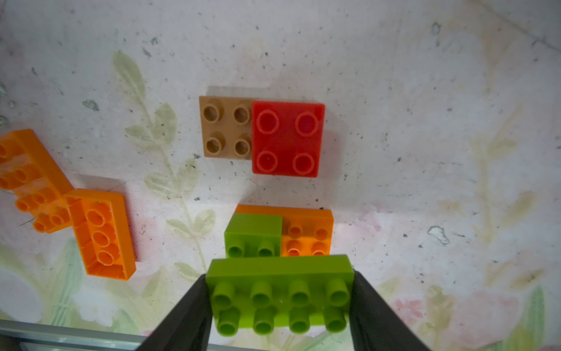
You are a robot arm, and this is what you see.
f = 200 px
Q: If the gripper always grabs whichever remaining object is closest to the camera, would it grab the lime-green studded plastic oblong brick seen at (294, 291) later than the orange plastic brick seen at (98, 215)?
A: no
Q: Judging sizes from this photo as if everything were the same distance away, would you overestimate or underestimate the size of the orange plastic brick seen at (98, 215) relative to the lime-green studded plastic oblong brick seen at (294, 291)?
A: underestimate
Q: If the gripper were directly over the orange plastic brick seen at (98, 215) but should be over the lime-green studded plastic oblong brick seen at (294, 291), which way should it shift to correct the error, right or left?
A: right
Q: Which way, leftward or rightward in the camera's view, must the lime-green studded plastic oblong brick seen at (294, 291) be slid to knock into the orange plastic brick seen at (98, 215)?
A: leftward
